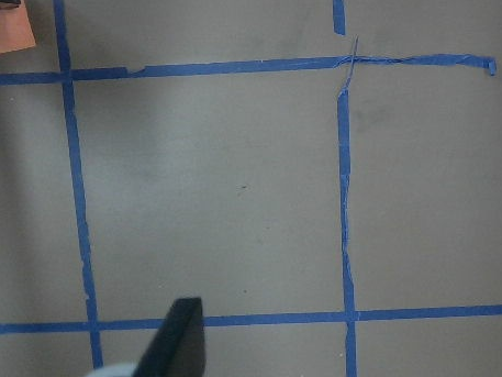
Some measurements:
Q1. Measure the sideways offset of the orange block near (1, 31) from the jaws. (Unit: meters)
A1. Looks like 0.257m left.

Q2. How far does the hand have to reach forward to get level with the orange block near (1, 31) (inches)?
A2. 9.4in.

